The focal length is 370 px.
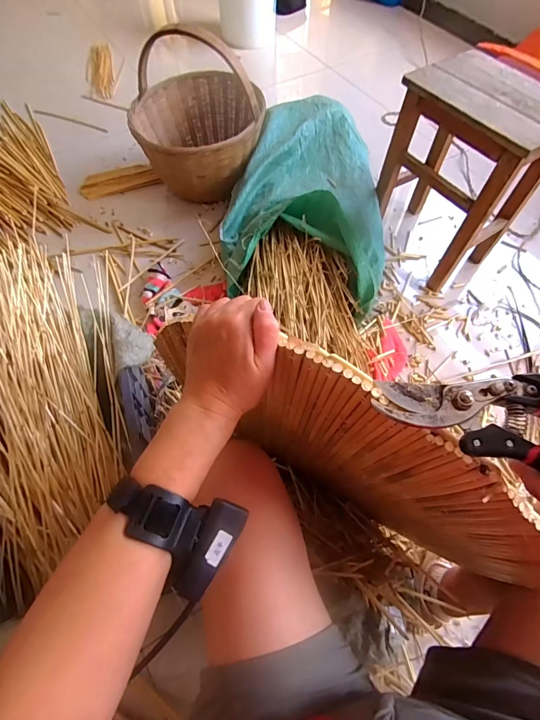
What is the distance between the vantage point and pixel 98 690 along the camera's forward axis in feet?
0.699

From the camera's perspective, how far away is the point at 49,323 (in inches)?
27.06

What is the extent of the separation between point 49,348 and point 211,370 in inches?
19.82

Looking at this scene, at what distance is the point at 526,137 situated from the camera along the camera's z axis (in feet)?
2.425

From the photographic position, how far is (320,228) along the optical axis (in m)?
0.971

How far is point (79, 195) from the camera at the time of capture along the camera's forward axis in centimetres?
131.3

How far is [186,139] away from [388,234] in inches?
32.75

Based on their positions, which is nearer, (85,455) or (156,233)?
(85,455)

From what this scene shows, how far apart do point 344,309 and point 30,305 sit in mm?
695

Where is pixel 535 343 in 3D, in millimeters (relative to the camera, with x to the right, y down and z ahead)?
(743, -46, 1047)

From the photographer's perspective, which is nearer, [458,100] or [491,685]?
[491,685]

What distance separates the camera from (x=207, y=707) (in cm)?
38.4

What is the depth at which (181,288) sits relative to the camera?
1.117 meters

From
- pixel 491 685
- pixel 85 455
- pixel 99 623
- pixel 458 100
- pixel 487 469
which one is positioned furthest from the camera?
pixel 458 100

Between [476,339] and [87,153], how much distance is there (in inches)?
60.17

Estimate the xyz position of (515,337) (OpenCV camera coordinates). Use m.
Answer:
(0.691, -0.063, 1.055)

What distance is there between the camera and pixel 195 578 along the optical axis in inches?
10.74

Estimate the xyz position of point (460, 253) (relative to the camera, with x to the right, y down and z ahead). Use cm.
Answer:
(50.6, -28.3, 99.3)

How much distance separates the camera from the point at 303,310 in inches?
36.60

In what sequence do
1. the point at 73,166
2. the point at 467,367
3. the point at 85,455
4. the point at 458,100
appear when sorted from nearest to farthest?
the point at 85,455 < the point at 458,100 < the point at 467,367 < the point at 73,166

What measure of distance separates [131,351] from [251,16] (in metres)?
1.919

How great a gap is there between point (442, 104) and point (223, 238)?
61.5cm

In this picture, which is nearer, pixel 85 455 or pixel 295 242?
pixel 85 455
